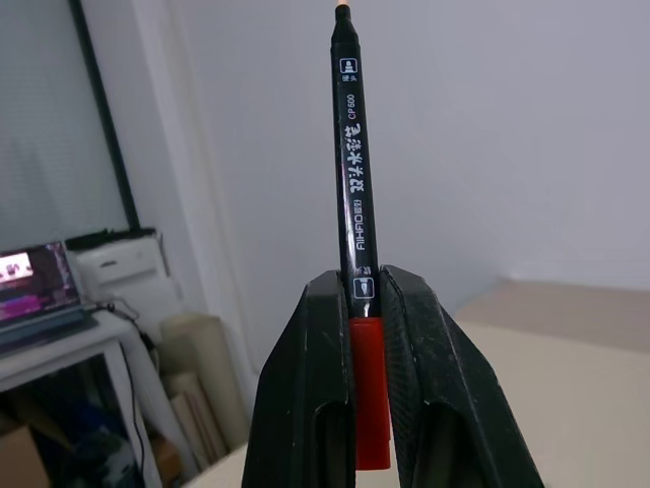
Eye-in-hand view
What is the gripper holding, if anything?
The gripper is holding a black marker with a red cap.

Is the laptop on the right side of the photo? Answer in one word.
No

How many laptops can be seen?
There is one laptop in view.

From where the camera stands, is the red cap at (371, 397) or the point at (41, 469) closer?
red cap at (371, 397)

